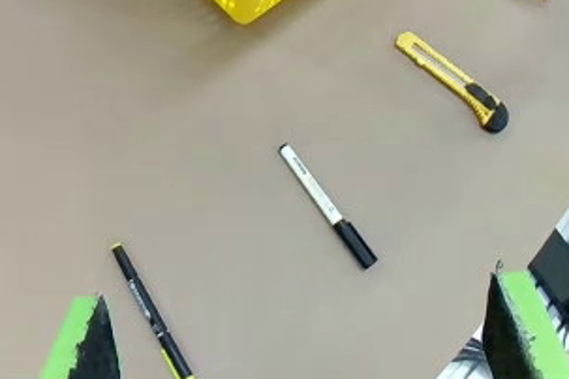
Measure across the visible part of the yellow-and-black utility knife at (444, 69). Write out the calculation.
True size ≈ 14.6 cm
Edges: (405, 32), (504, 126)
Size in pixels = √((504 - 405)² + (126 - 32)²) = 137 px
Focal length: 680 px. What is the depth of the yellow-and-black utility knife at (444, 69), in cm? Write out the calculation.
Depth = focal length · true size / size in pixels = 680 · 14.6 / 137 = 72.5 cm
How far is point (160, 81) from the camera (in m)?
0.647
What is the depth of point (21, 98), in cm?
61.4
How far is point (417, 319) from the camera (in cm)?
59.3
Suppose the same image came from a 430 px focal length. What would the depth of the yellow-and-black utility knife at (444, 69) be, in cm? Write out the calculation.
Depth = focal length · true size / size in pixels = 430 · 14.6 / 137 = 45.8 cm
